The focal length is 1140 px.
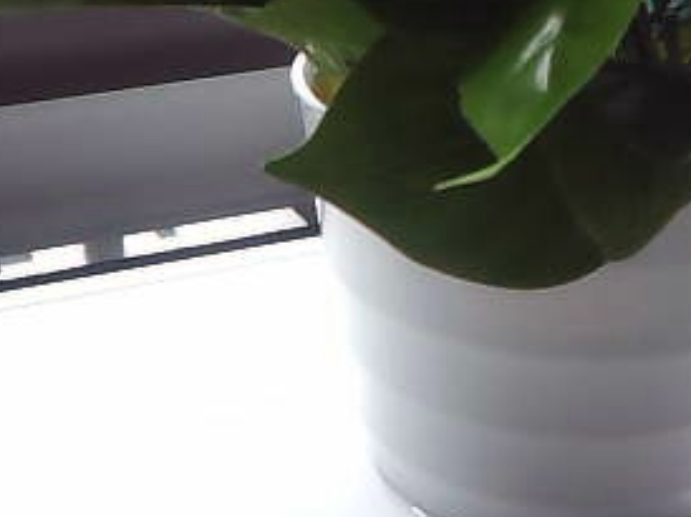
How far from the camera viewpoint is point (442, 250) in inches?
8.28

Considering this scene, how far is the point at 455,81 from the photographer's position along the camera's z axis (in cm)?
20.8

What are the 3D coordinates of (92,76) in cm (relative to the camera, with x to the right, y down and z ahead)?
(-13.1, -9.5, 58.5)

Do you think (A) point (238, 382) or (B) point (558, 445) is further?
(A) point (238, 382)

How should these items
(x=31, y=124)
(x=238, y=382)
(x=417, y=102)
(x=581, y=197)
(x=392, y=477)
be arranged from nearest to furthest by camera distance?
(x=581, y=197) < (x=417, y=102) < (x=392, y=477) < (x=238, y=382) < (x=31, y=124)

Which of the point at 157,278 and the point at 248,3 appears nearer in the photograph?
the point at 248,3

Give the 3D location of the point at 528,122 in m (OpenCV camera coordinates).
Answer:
(0.027, -0.020, 0.173)

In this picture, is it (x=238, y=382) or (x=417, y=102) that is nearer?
(x=417, y=102)

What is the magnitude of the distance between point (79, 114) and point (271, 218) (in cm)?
11.6

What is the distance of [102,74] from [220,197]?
95 millimetres

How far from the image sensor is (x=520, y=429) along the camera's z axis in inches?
12.48

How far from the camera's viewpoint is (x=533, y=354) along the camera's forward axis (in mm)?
301

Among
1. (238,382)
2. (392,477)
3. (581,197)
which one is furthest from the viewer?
(238,382)

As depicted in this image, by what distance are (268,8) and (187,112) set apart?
0.400 m

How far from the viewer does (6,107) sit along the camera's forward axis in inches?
22.30

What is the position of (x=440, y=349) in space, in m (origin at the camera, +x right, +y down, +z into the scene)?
(0.025, 0.025, 0.313)

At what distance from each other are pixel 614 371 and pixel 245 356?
0.582 ft

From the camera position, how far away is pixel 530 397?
309 millimetres

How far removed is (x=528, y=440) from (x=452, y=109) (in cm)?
13.5

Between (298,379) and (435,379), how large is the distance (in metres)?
0.116

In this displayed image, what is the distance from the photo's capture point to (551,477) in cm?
32.4

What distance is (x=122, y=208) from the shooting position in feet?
1.985

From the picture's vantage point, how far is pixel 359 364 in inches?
13.75
